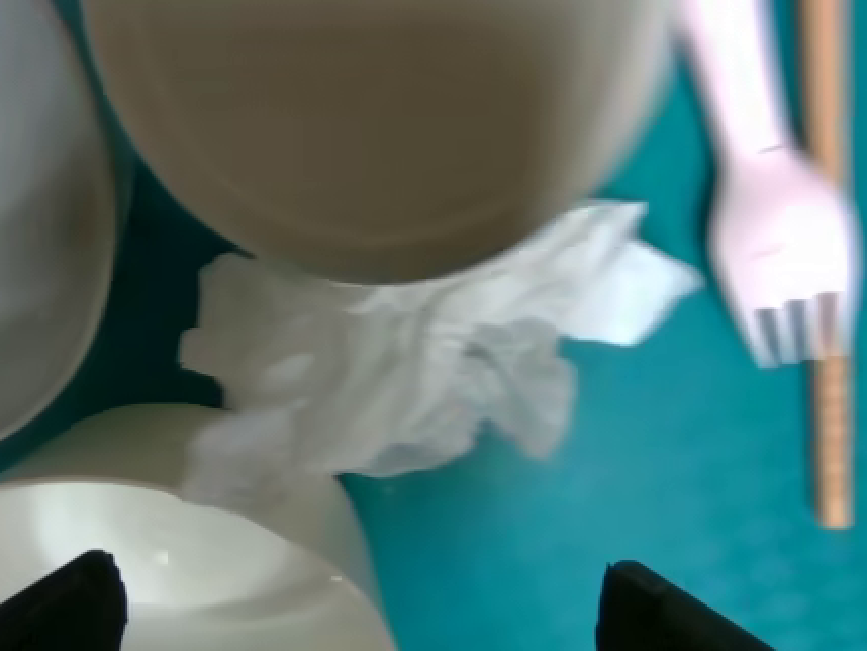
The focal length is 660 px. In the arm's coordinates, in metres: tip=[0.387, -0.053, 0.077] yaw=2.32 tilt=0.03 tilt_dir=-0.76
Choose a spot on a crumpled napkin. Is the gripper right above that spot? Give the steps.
Crumpled napkin: at (403, 373)
Where the gripper would land: (366, 425)
Error right in the picture ≈ 0.007 m
Error up in the picture ≈ 0.009 m
Picture right, in the arm's axes = (cos(yaw), sin(yaw)) = (cos(2.32), sin(2.32)) = (-0.681, 0.732)
Picture up, in the arm's axes = (-sin(yaw), cos(yaw)) = (-0.732, -0.681)
Move = error right × picture right + error up × picture up = 0.007 × (-0.681, 0.732) + 0.009 × (-0.732, -0.681) = (-0.011, -0.001) m
Goal = tip + move = (0.387, -0.053) + (-0.011, -0.001) = (0.376, -0.054) m
Distance to move = √((-0.011)² + (-0.001)²) = 0.011 m
Lined up (within 0.02 m)? 0.011 < 0.02, so yes
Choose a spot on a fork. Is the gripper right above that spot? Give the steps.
Fork: at (777, 211)
Where the gripper would land: (366, 425)
Error right in the picture ≈ 0.084 m
Error up in the picture ≈ 0.039 m
Picture right, in the arm's axes = (cos(yaw), sin(yaw)) = (cos(2.32), sin(2.32)) = (-0.681, 0.732)
Picture up, in the arm's axes = (-sin(yaw), cos(yaw)) = (-0.732, -0.681)
Move = error right × picture right + error up × picture up = 0.084 × (-0.681, 0.732) + 0.039 × (-0.732, -0.681) = (-0.086, 0.035) m
Goal = tip + move = (0.387, -0.053) + (-0.086, 0.035) = (0.301, -0.018) m
Distance to move = √((-0.086)² + 0.035²) = 0.093 m
Lined up (within 0.02 m)? 0.093 ≥ 0.02, so no
